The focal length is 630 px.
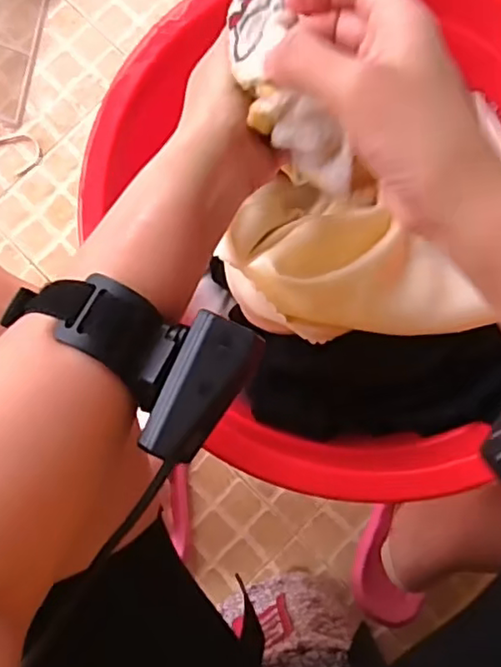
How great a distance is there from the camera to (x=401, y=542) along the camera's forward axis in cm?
69.5

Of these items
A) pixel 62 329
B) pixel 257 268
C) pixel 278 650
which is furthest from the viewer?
pixel 278 650

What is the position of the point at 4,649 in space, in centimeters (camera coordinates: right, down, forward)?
(-9.9, 12.6, 25.0)

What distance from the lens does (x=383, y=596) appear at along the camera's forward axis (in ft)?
2.43

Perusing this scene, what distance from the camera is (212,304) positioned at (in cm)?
49.2

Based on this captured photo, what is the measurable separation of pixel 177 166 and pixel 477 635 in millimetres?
358

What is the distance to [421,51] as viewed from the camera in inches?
9.98

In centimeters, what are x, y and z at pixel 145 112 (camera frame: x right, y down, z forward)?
(-7.6, -15.9, 43.5)

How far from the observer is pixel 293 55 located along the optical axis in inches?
10.14

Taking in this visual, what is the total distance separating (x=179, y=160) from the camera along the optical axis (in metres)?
0.31

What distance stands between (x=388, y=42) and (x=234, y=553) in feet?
2.31

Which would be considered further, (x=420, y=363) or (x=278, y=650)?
(x=278, y=650)

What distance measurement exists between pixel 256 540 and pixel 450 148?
26.82 inches

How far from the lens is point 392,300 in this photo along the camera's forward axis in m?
0.41

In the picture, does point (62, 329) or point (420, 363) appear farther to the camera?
point (420, 363)

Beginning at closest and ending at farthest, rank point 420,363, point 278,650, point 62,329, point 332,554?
point 62,329, point 420,363, point 278,650, point 332,554

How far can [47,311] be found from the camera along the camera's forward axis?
285 millimetres

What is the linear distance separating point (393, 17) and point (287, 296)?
18.1 cm

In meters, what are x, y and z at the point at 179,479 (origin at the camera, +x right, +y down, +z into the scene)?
(-0.092, 0.181, 0.791)

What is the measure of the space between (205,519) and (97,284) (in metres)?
0.61

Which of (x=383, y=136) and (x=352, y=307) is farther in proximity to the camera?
(x=352, y=307)

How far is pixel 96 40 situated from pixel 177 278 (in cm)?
70.2

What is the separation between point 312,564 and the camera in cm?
83.0
